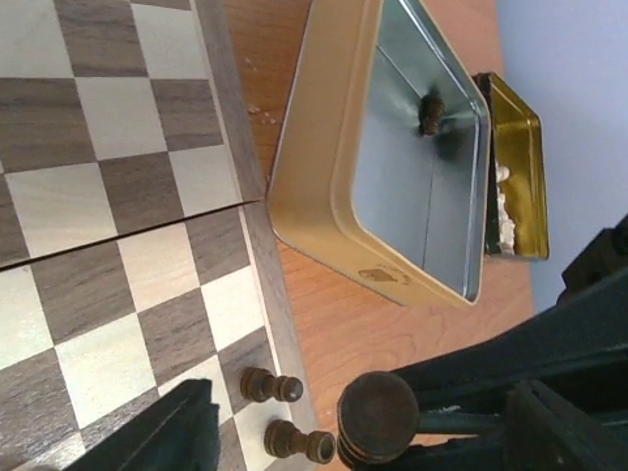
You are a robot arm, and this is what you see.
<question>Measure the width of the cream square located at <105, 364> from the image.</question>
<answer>Around 0.029 metres across.</answer>
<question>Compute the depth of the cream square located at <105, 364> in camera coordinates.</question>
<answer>The depth is 0.177 metres.</answer>
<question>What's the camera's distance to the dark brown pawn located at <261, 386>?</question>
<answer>Roughly 0.224 metres.</answer>
